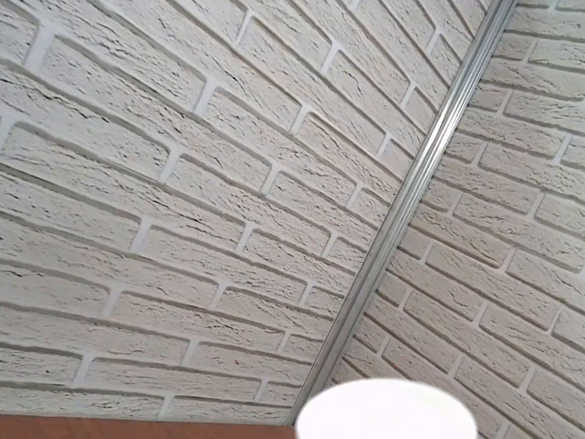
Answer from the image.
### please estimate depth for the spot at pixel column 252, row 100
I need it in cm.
72.3 cm

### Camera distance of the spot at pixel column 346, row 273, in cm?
93.3 cm

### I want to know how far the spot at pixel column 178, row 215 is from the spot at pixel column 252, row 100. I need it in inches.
6.9 in

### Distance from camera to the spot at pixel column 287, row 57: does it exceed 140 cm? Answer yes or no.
no

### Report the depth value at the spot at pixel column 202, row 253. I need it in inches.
29.7 in

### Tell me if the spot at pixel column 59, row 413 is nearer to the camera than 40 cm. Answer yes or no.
no

